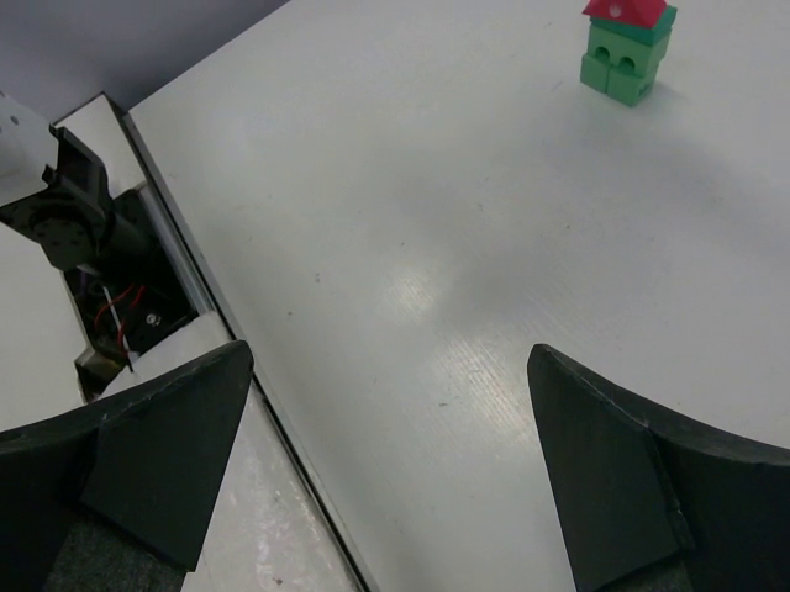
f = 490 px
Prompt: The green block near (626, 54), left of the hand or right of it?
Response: right

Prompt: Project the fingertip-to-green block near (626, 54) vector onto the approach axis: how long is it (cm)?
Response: 33.4 centimetres

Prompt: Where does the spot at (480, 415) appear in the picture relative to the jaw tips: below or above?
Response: below

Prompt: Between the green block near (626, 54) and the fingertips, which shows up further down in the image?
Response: the fingertips

